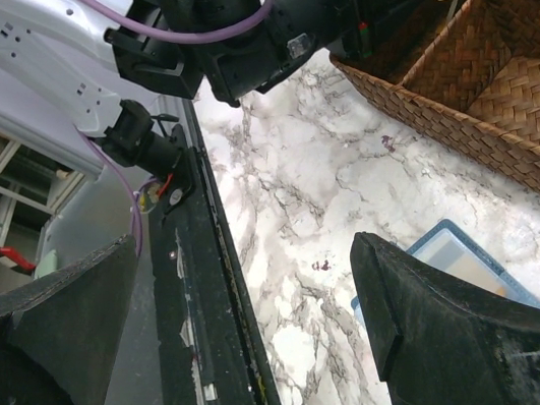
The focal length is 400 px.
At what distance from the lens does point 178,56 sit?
326mm

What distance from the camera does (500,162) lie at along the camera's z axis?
0.272 metres

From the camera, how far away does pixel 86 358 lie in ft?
0.352

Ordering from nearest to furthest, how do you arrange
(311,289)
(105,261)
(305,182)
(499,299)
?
1. (499,299)
2. (105,261)
3. (311,289)
4. (305,182)

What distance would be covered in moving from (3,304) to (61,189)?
2.908m

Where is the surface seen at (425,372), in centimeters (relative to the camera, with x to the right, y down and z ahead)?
(3.5, 3.8, 9.1)

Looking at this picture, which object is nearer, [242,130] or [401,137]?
[401,137]

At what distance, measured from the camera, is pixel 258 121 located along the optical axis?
56.1cm

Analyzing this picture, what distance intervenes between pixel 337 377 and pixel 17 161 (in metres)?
2.936

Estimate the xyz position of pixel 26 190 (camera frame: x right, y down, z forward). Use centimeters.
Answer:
(-167.1, -8.1, 267.9)

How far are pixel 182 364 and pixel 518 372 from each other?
440 millimetres

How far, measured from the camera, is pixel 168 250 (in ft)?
1.874

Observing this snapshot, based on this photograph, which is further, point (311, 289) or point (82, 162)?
point (82, 162)

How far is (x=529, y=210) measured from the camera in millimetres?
275

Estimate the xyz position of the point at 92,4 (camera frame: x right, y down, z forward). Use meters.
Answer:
(-0.148, -0.164, 0.321)

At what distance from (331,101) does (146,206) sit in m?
0.378

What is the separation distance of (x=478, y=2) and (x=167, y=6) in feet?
0.744

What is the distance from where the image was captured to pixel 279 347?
370 mm

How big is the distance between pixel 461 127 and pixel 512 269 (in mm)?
100

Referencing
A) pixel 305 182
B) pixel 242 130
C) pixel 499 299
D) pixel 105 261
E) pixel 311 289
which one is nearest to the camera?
pixel 499 299

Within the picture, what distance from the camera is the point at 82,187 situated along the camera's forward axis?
0.990 m

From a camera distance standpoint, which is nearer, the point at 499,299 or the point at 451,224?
the point at 499,299

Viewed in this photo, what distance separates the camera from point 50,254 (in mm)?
885
